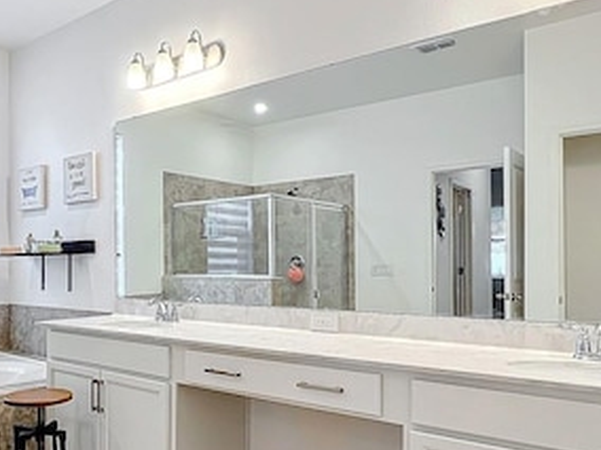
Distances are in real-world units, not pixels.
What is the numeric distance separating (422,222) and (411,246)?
9cm

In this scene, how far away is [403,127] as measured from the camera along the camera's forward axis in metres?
2.32

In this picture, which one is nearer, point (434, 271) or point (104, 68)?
point (434, 271)

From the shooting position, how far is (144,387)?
2.16m

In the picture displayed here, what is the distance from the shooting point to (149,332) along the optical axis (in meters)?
2.26

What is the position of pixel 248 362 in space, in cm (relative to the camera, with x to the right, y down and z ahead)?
(-19, 48, 194)

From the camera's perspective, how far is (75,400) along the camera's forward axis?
237 cm

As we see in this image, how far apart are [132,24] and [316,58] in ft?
3.84

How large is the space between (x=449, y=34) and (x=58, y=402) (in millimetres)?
2026

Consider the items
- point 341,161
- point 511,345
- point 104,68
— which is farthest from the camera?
point 104,68

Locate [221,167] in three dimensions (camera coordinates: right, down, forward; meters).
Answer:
(-0.40, -0.27, 2.74)

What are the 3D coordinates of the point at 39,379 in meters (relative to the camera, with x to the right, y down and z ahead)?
(-1.43, 0.85, 2.81)

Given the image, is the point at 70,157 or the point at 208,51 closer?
the point at 208,51

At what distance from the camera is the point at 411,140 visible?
7.57 ft

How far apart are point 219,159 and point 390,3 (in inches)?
38.3

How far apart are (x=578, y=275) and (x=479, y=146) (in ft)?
1.75

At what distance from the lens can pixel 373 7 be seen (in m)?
2.32

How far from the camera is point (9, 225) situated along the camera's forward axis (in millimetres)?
3447

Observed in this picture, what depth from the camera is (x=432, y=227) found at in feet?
7.35

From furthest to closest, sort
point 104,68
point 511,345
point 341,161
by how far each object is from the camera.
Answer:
point 104,68 → point 341,161 → point 511,345

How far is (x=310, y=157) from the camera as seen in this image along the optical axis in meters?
2.50

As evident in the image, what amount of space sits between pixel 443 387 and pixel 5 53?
3414 millimetres

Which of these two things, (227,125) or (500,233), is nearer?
(500,233)
